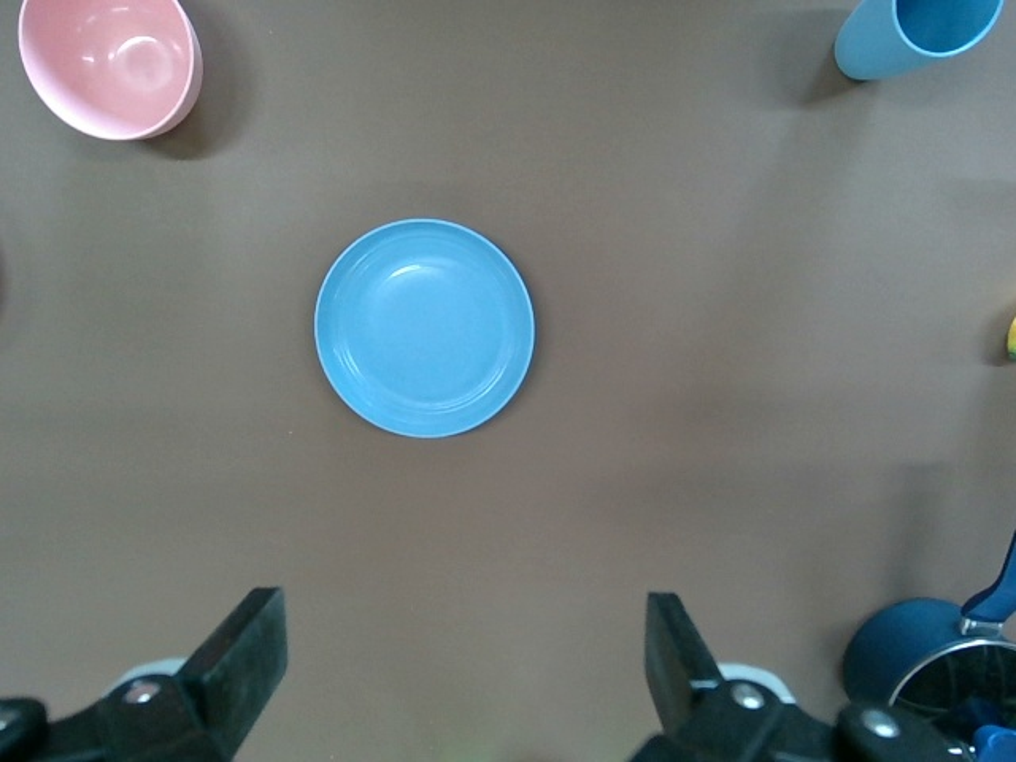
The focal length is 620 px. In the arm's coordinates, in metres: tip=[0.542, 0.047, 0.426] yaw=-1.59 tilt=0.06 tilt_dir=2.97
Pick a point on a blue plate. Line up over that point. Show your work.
Blue plate: pixel (424, 329)
Going straight down, the gripper lands at: (499, 372)
Offset right in the picture: about -0.070 m
Offset up in the picture: about 0.040 m
Picture right, in the arm's axes = (cos(yaw), sin(yaw)) = (cos(-1.59), sin(-1.59)) = (-0.019, -1.000)
Picture up, in the arm's axes = (-sin(yaw), cos(yaw)) = (1.000, -0.019)
Move = offset right * picture right + offset up * picture up = -0.070 * (-0.019, -1.000) + 0.040 * (1.000, -0.019) = (0.041, 0.069) m
Goal = tip + move = (0.542, 0.047) + (0.041, 0.069) = (0.583, 0.116) m
Length of the move = sqrt(0.041^2 + 0.069^2) = 0.080 m
Lined up before the move (within 0.02 m)? 0.080 >= 0.02, so no
